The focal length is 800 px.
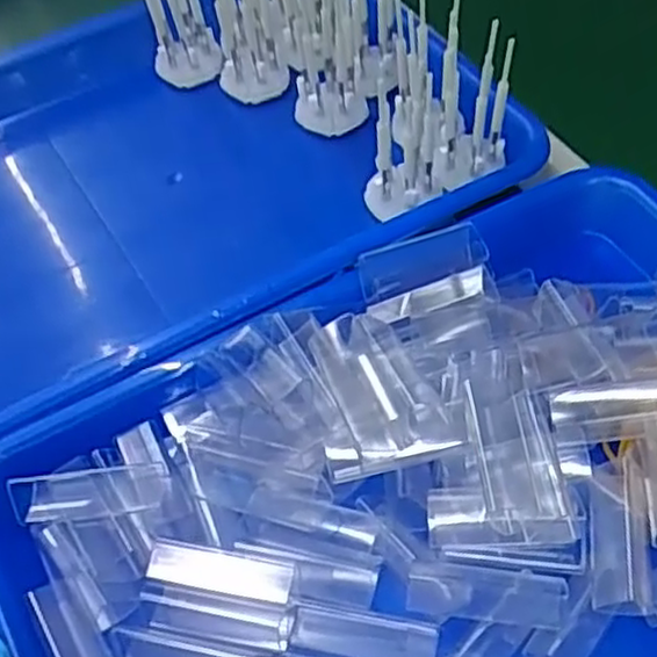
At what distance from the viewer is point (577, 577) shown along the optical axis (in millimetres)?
276

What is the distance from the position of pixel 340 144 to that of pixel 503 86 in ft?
0.337

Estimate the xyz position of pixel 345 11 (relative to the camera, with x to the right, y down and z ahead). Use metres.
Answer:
(0.011, -0.158, 0.439)

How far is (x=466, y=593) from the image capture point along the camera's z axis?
28.1 centimetres

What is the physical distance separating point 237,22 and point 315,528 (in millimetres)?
332

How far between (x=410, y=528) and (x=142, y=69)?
13.85 inches

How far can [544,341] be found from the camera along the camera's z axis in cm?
30.8

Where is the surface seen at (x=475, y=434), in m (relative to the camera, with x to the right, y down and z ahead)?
(0.055, 0.040, 0.290)

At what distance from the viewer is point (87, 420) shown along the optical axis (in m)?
0.335

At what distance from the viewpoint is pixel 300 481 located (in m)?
0.300

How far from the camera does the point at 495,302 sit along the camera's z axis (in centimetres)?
31.9

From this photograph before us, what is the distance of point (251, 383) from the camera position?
0.332 meters

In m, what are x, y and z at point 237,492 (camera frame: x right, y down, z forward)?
(-0.034, 0.065, 0.307)

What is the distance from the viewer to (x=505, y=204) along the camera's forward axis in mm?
383

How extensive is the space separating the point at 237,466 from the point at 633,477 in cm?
15.0

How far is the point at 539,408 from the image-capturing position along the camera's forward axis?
0.940ft
